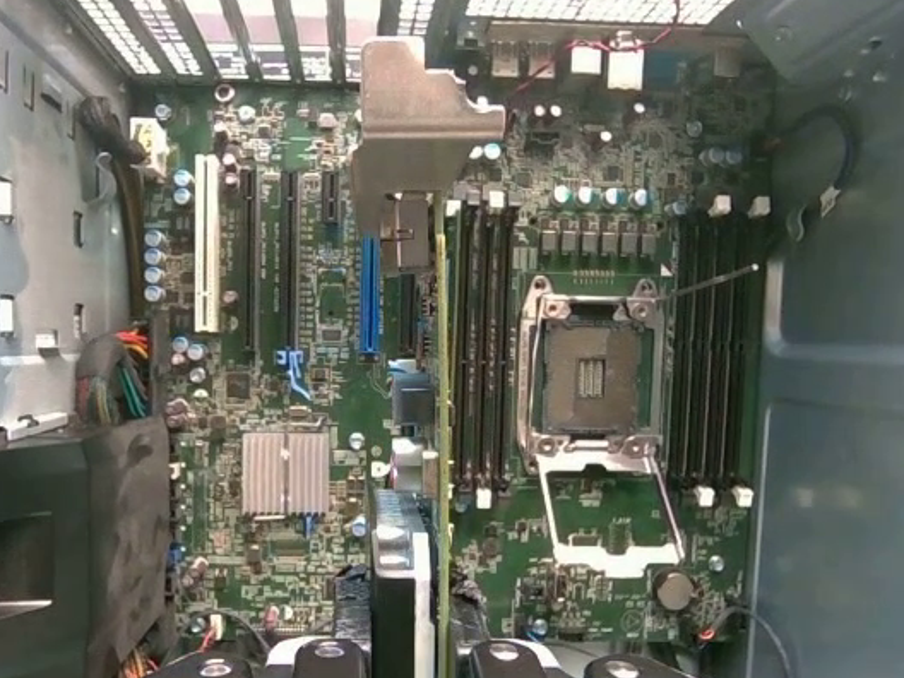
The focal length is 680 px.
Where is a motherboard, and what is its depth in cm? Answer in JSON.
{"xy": [596, 235], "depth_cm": 34.3}
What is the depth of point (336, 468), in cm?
35.2
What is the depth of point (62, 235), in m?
0.269
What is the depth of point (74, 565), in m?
0.231
